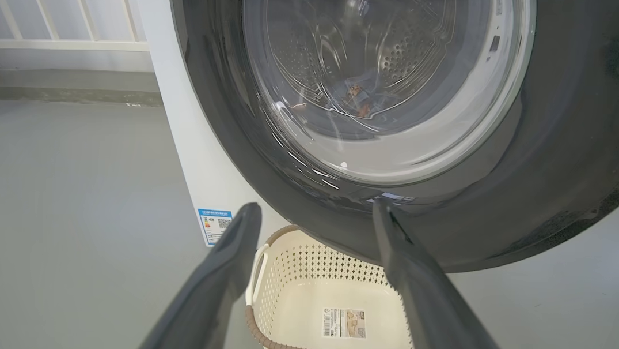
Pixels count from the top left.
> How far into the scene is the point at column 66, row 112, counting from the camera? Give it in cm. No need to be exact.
Roughly 107 cm.
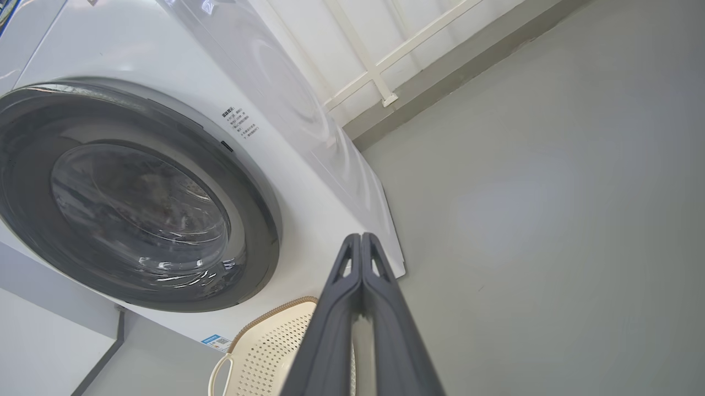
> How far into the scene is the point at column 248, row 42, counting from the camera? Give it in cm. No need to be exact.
Roughly 46 cm.
